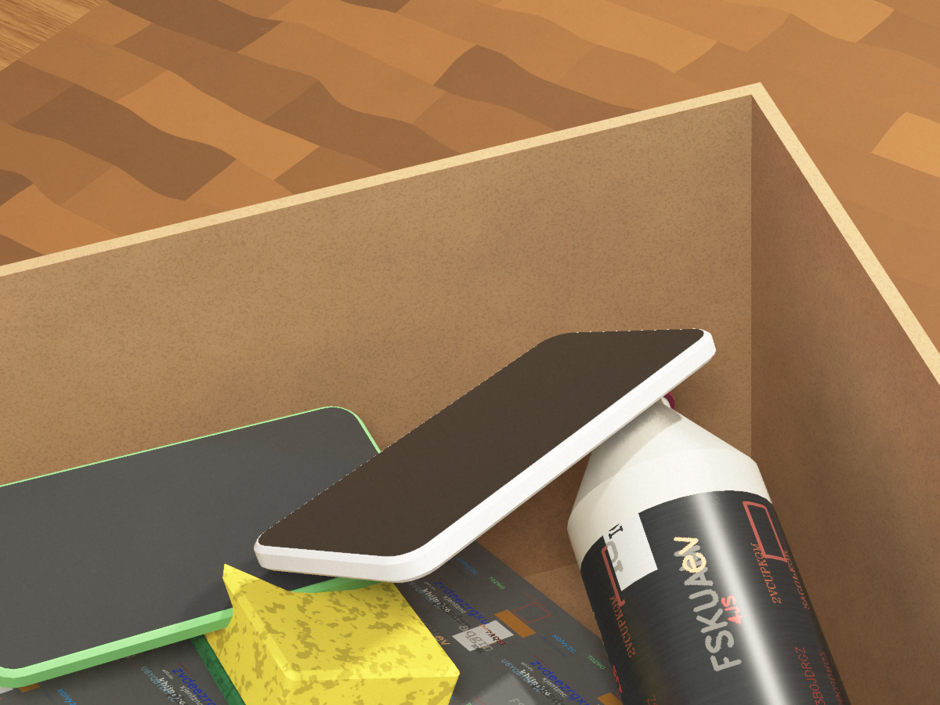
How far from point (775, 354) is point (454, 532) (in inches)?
8.47

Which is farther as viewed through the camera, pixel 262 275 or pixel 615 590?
pixel 262 275

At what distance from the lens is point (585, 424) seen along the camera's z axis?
0.586 meters

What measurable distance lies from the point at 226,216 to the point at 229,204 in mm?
363

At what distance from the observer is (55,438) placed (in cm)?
68.7

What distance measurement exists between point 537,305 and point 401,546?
0.183m

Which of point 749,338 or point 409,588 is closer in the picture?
point 409,588

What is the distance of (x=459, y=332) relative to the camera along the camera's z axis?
0.704m

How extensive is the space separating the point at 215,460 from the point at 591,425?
0.132 m

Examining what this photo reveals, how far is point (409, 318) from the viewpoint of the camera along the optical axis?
0.693 meters

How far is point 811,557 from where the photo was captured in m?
0.738

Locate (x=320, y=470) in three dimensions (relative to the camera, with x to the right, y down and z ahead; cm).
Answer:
(-4.9, 3.9, 64.5)

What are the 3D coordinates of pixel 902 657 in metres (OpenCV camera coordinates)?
(0.146, 0.103, 0.659)

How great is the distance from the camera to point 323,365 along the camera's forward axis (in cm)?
69.7

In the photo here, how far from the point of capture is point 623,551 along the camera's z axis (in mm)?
606

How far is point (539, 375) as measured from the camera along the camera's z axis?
0.642 metres

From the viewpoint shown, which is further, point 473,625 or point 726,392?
point 726,392

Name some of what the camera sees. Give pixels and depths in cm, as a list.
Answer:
- phone [482, 456]: 58.9 cm
